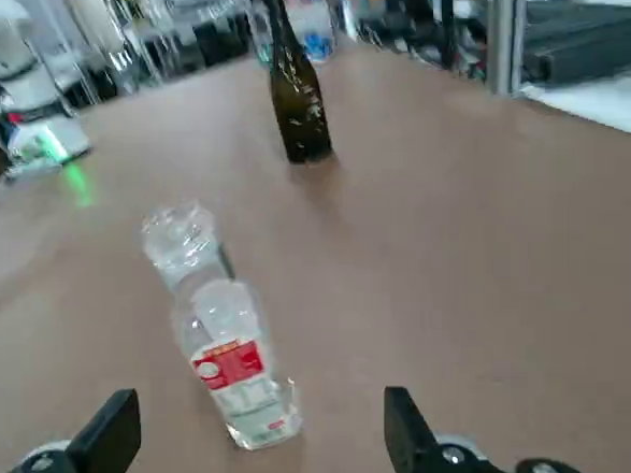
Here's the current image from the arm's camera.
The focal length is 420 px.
What's the spacing between the jaw tips and the drink at column 225, row 355?
0.091 meters
